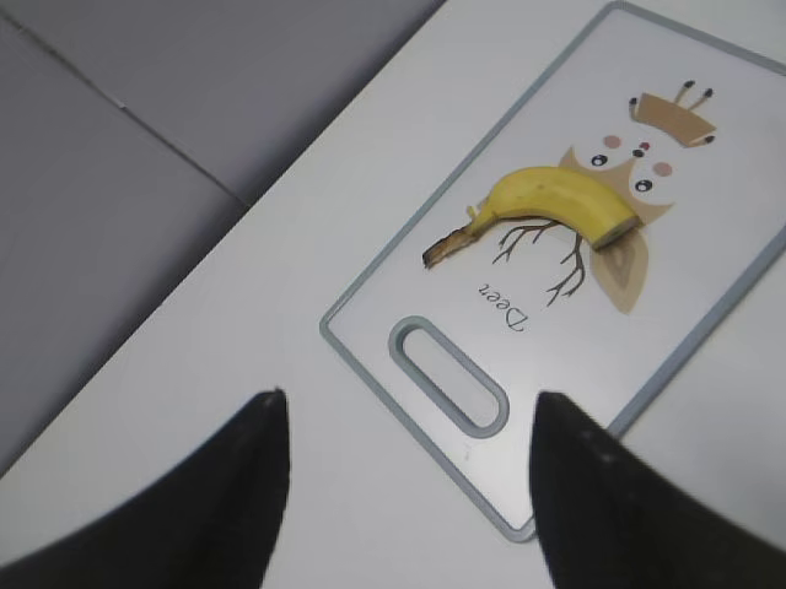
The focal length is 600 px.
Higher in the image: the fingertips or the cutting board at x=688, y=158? the cutting board at x=688, y=158
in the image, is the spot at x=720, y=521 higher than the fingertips no
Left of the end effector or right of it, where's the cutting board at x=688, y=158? right
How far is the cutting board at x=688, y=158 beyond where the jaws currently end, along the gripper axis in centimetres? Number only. 33.5
